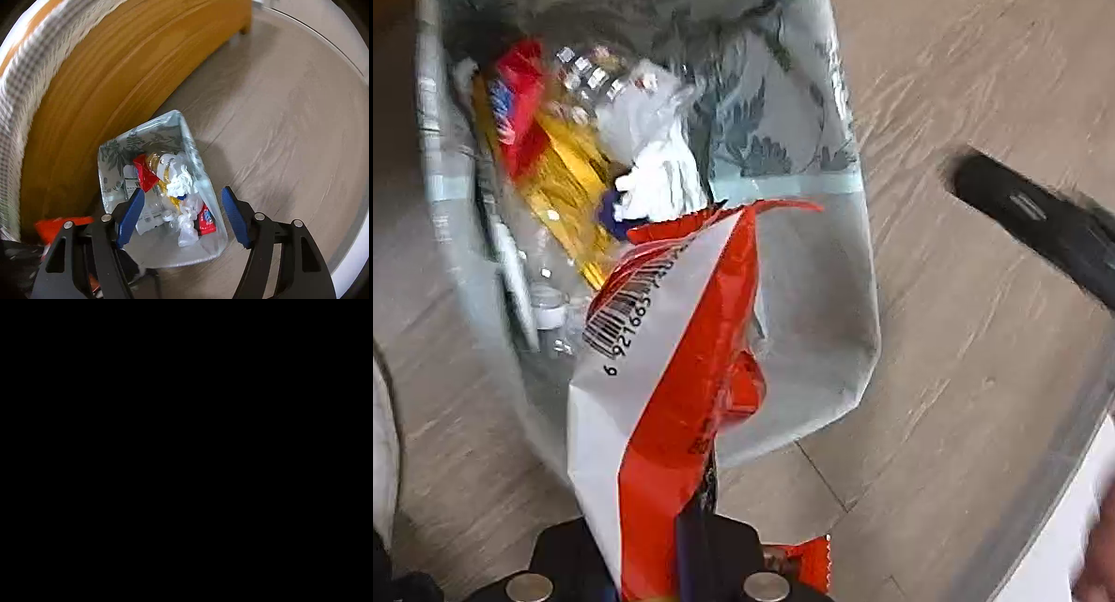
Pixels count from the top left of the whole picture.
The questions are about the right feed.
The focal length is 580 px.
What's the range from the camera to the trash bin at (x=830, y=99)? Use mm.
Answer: 301 mm.
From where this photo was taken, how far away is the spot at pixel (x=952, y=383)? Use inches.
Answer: 26.0 in.
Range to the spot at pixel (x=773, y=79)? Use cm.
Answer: 32.9 cm.
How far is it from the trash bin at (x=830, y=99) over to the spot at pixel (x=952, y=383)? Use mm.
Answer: 461 mm.
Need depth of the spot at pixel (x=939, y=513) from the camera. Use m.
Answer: 0.682 m.
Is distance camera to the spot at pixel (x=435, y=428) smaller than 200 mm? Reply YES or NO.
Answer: NO.
